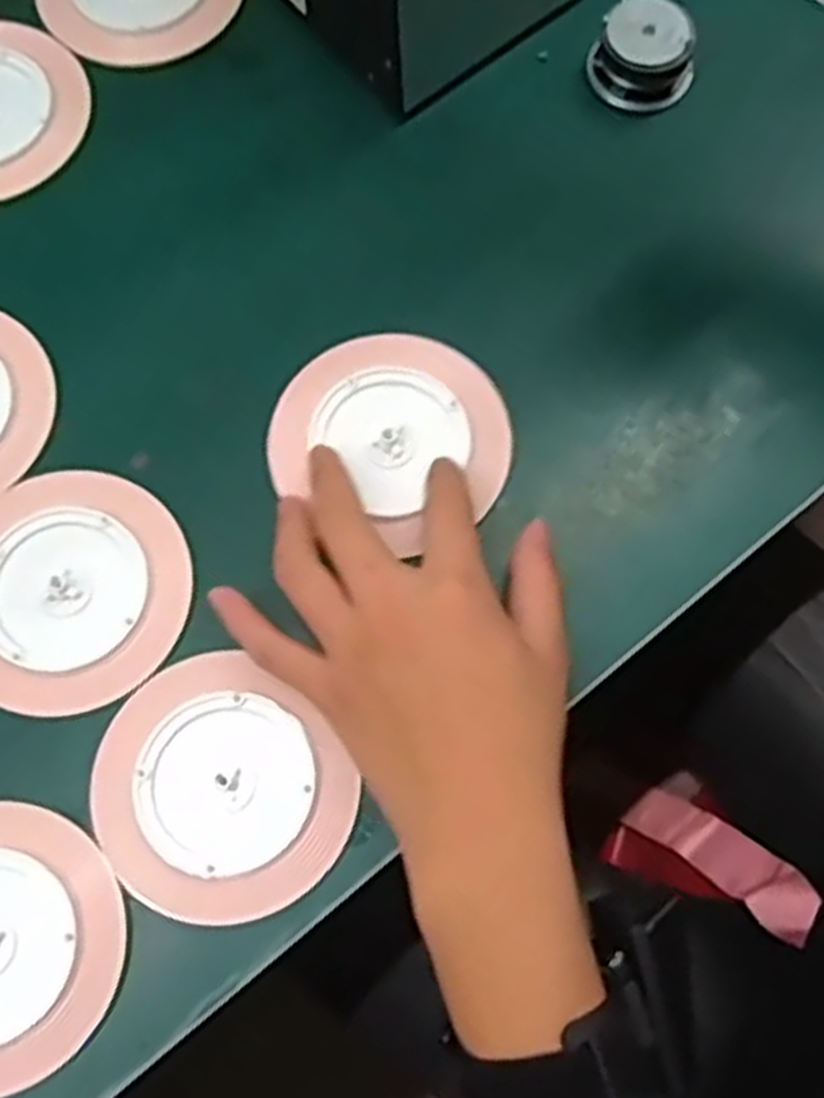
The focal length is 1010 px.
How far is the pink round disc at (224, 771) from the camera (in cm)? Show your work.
Edges: (224, 651), (224, 928)
Real span ≈ 10.7 cm
Span in the image = 928 − 651 = 277 px
Depth = focal length × real span / span in the image = 1010 × 10.7 / 277 = 39.0 cm
